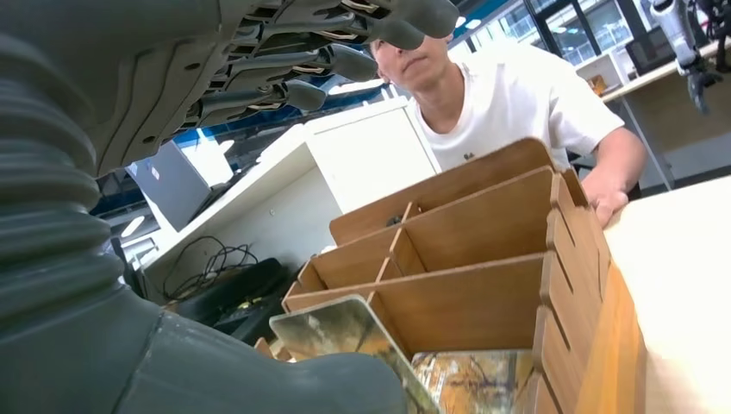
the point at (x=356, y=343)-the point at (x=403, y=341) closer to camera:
The point at (x=356, y=343).
